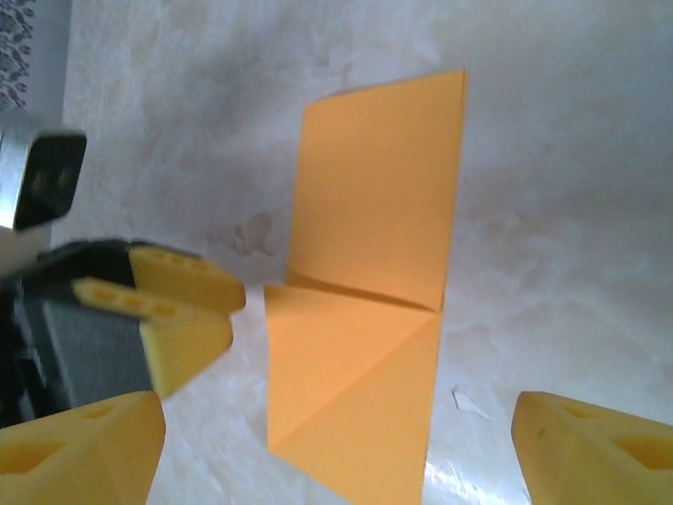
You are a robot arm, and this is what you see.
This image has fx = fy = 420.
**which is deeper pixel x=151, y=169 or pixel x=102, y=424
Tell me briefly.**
I'd go with pixel x=151, y=169.

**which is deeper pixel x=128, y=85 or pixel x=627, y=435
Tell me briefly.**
I'd go with pixel x=128, y=85.

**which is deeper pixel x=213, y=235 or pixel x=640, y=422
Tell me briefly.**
I'd go with pixel x=213, y=235.

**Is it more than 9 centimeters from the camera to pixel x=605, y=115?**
Yes.

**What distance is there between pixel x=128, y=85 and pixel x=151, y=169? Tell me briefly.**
roughly 12.6 centimeters

